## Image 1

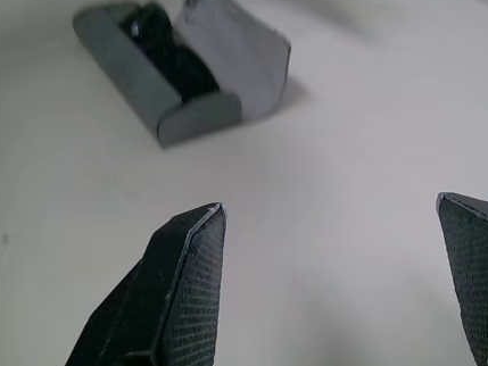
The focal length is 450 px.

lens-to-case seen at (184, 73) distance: 298 mm
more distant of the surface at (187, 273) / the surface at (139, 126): the surface at (139, 126)
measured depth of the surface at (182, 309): 69 mm
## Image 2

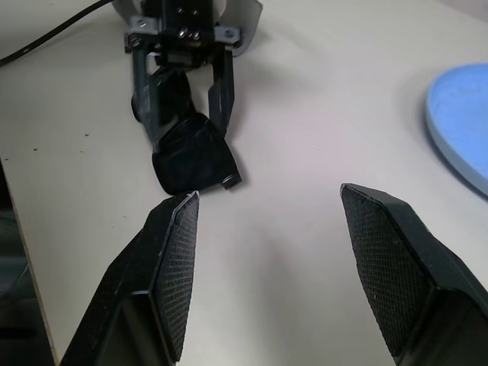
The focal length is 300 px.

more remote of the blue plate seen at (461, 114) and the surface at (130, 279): the blue plate seen at (461, 114)
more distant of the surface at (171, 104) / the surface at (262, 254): the surface at (171, 104)
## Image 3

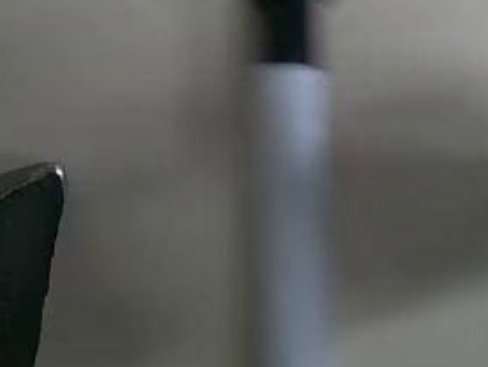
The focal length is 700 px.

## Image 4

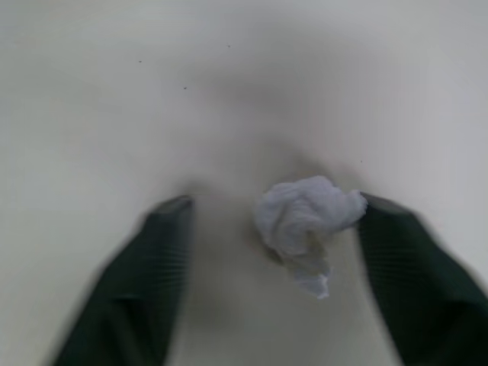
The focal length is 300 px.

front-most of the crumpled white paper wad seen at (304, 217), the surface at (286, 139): the crumpled white paper wad seen at (304, 217)
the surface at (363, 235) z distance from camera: 87 mm
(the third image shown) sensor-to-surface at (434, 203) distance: 102 mm
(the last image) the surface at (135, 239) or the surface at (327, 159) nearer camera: the surface at (135, 239)
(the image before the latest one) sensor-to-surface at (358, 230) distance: 102 mm
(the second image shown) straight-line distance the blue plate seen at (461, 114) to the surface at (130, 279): 338 mm
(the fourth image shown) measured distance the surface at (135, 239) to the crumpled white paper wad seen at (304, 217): 48 mm
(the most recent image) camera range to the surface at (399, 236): 73 mm
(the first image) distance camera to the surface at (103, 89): 336 mm
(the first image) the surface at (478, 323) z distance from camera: 78 mm
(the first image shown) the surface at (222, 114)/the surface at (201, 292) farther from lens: the surface at (222, 114)
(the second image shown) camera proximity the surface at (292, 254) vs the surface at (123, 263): the surface at (123, 263)
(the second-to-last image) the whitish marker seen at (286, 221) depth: 100 mm
